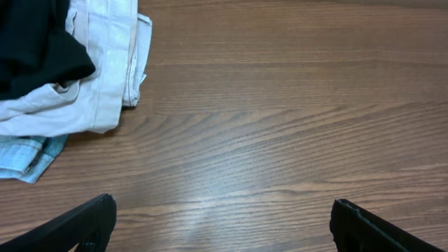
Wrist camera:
required lateral move for the black garment near (44, 57) - Left.
required lateral move for the blue cloth near (29, 152) - Left.
forward gap from fingertips along the approach axis to the blue cloth near (29, 152) - 12.9cm.
forward TCP travel left to the black garment near (44, 57) - 16.0cm.
EE vertical move in image to aim at the black garment near (44, 57) - Up.
